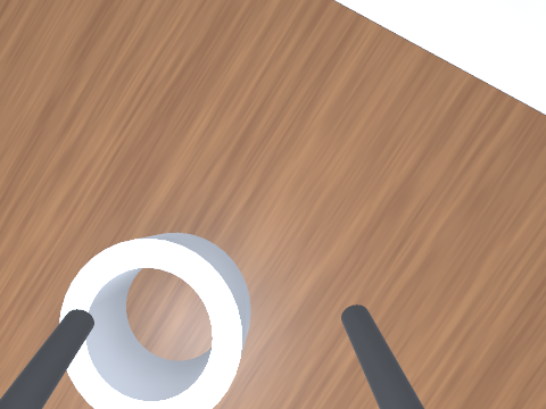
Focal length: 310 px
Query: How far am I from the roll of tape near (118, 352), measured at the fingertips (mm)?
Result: Around 126 millimetres
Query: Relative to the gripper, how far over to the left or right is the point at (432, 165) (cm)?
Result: 13.7 centimetres right
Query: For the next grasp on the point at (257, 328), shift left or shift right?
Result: Right
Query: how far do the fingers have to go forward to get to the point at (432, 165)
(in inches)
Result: Around 4.2 inches
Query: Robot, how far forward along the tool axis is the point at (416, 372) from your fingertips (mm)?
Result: Around 58 millimetres
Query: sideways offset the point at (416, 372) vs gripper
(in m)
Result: 0.125 metres right
